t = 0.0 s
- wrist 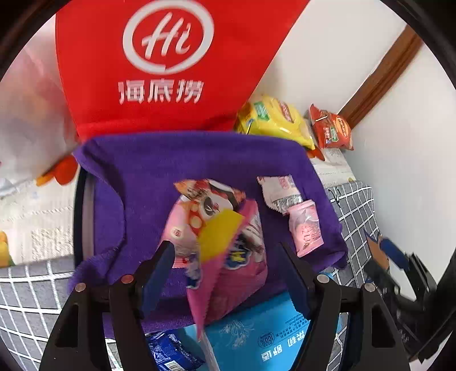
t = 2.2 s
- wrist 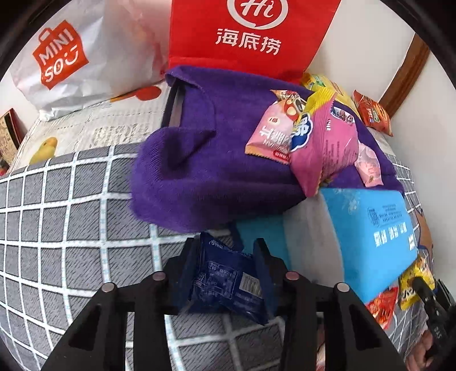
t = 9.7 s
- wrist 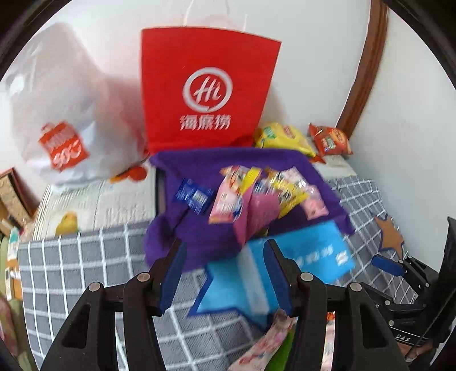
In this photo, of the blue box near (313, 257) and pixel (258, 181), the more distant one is pixel (258, 181).
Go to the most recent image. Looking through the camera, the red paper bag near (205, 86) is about 25.2 centimetres away.
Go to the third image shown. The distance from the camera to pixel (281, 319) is 16.8 centimetres.
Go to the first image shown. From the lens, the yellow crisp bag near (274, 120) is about 27.7 centimetres away.
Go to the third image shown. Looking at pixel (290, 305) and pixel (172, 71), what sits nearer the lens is pixel (290, 305).
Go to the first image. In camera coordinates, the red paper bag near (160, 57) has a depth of 11.9 centimetres.
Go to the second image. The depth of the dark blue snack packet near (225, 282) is 10.0 centimetres.
